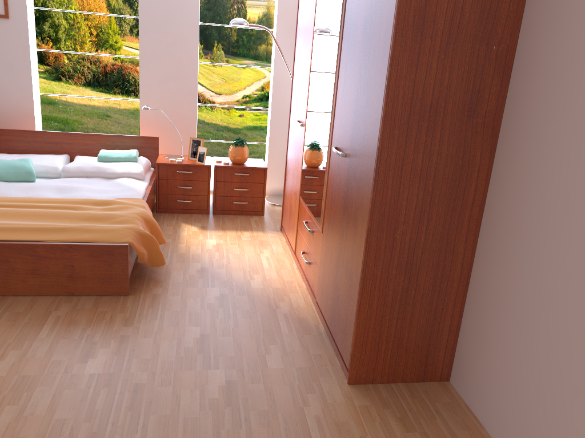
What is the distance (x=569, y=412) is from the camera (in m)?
1.52

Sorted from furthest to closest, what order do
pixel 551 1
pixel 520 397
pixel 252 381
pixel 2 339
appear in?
pixel 2 339 → pixel 252 381 → pixel 520 397 → pixel 551 1

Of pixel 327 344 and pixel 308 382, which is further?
pixel 327 344

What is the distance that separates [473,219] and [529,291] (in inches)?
15.3

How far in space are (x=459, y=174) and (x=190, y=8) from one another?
3.34 meters

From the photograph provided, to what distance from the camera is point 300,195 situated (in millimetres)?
3275

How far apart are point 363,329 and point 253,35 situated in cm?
516

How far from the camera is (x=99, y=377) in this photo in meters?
2.07

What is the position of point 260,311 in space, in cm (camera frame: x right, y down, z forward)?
(-17, 49, 272)

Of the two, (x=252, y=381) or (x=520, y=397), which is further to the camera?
(x=252, y=381)

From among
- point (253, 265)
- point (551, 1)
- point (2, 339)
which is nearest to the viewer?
point (551, 1)

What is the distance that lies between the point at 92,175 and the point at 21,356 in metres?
2.00

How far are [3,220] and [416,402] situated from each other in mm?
2351

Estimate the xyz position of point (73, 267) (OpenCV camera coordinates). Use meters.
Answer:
(-1.15, 0.25, 2.67)

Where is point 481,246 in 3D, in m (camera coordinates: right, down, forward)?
(0.75, 0.11, 2.01)

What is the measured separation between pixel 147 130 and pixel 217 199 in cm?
104

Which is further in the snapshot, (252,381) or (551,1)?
(252,381)

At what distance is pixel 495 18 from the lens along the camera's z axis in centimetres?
177

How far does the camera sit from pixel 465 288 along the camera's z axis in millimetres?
2097

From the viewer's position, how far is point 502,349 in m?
1.86

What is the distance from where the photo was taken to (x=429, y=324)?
2.12 meters

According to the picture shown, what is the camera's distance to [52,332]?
7.75 ft

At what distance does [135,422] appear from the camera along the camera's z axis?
1836 mm
